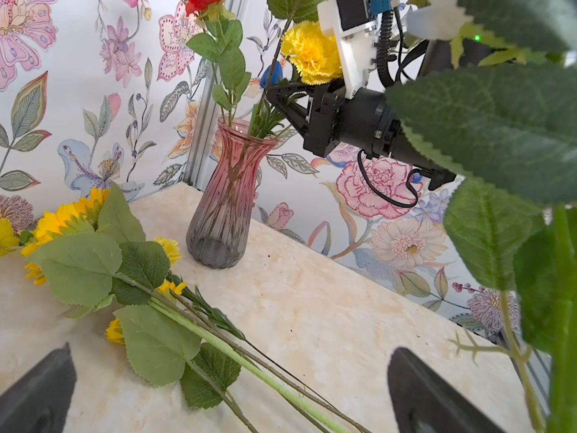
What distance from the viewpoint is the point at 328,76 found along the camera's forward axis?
0.32 metres

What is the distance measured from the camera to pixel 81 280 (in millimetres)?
296

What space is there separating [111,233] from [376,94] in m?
0.34

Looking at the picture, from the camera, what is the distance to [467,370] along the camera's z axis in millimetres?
572

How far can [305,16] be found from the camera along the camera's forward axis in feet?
1.10

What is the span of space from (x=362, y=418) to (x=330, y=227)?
16.31 inches

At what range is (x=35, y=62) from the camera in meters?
0.33

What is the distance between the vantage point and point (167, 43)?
0.53m

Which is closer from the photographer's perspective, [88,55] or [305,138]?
[305,138]

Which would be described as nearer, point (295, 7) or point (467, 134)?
point (467, 134)

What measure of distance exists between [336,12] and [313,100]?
0.249ft

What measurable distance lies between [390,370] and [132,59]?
540 mm

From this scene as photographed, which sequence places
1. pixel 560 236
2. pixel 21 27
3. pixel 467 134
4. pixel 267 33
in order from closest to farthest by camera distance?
pixel 467 134 → pixel 560 236 → pixel 21 27 → pixel 267 33

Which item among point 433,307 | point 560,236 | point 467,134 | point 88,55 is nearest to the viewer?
point 467,134

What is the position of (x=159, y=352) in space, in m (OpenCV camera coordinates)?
(-0.134, 0.130, 0.324)

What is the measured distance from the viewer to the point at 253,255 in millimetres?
601

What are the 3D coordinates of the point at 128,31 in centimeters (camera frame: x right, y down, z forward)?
(-24.7, -26.7, 43.9)

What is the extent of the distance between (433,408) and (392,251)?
27.35 inches

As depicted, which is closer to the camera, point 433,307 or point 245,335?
point 245,335

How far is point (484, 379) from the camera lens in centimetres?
57.1

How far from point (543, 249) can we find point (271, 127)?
0.34 m

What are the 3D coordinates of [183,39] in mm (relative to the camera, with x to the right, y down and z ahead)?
(-203, -321, 571)

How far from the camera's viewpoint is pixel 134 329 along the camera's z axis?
31.5 centimetres
